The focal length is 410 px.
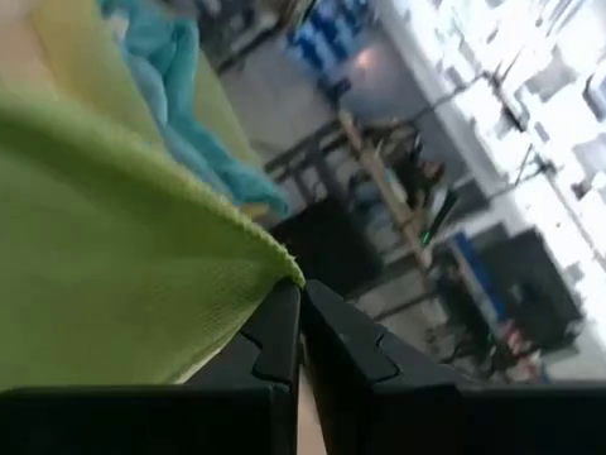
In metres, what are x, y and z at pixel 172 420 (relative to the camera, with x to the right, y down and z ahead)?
(-0.011, 0.017, 0.035)

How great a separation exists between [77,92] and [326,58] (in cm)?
431.0

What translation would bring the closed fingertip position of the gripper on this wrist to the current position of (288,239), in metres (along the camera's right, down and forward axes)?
(-0.101, 0.058, 2.537)

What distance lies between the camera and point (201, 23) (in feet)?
10.374

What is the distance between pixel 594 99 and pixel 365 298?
2.350 m

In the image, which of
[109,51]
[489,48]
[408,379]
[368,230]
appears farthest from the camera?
[489,48]

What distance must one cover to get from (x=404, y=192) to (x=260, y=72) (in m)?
2.359

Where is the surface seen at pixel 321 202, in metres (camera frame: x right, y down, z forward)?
(0.108, -0.155, 2.595)

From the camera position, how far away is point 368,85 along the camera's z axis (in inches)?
164.83

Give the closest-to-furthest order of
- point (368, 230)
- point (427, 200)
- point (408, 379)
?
point (408, 379) < point (368, 230) < point (427, 200)

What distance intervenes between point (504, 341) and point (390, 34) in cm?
298.7

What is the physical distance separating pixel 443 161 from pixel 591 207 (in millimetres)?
1246

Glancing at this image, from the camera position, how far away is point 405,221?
283.1 cm

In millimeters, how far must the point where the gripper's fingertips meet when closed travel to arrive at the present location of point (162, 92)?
329

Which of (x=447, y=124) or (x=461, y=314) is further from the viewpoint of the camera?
(x=447, y=124)

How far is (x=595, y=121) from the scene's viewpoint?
3489mm

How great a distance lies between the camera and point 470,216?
356.1cm

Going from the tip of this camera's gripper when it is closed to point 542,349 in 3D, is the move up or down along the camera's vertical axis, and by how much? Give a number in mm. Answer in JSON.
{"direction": "down", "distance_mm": 765}

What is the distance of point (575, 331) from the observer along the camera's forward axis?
8.946ft

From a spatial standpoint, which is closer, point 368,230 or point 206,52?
point 368,230

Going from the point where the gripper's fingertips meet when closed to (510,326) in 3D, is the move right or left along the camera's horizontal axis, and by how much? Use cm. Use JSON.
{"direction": "right", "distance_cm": 136.7}

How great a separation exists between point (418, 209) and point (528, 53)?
1752 millimetres

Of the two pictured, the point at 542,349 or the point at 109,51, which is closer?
the point at 109,51

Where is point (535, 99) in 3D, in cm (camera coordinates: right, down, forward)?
(196.8, -109.0, 362.3)

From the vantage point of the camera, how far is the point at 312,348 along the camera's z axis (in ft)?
0.296

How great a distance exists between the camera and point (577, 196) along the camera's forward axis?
11.716ft

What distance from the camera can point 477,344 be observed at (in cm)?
287.9
